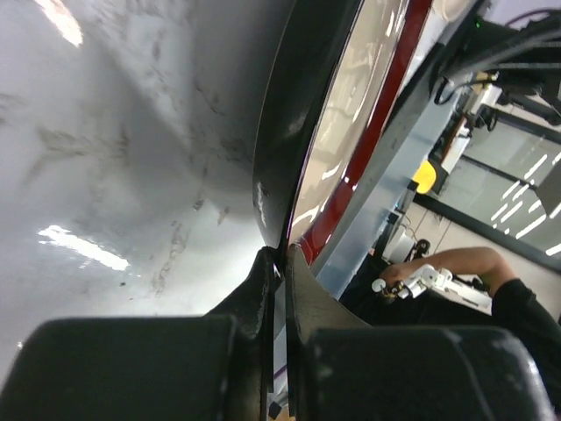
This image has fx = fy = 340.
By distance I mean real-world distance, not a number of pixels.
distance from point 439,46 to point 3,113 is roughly 18.5 in
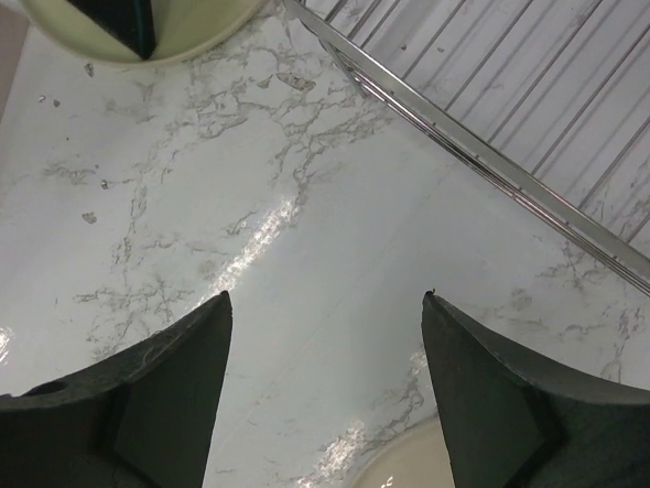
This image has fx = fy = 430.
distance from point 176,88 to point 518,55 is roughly 8.7 in
